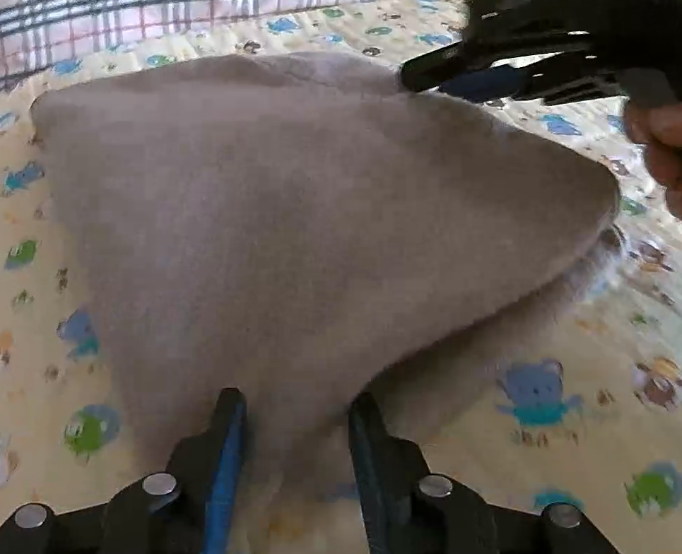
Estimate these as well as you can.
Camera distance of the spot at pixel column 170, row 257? The camera is separated from the spot at pixel column 170, row 257 by 152 mm.
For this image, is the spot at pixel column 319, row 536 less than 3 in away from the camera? No.
